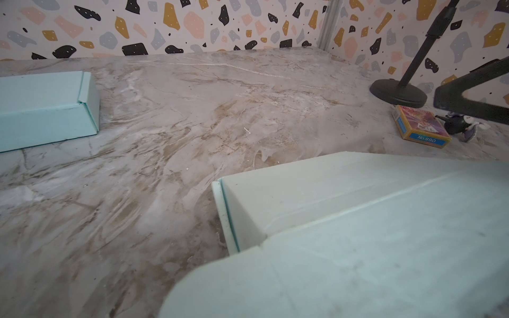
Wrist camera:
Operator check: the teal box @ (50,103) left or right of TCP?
Left.
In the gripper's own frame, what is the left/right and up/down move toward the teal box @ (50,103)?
Left 23.6 centimeters and up 5.7 centimeters.
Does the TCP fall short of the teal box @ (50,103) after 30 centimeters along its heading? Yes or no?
No.
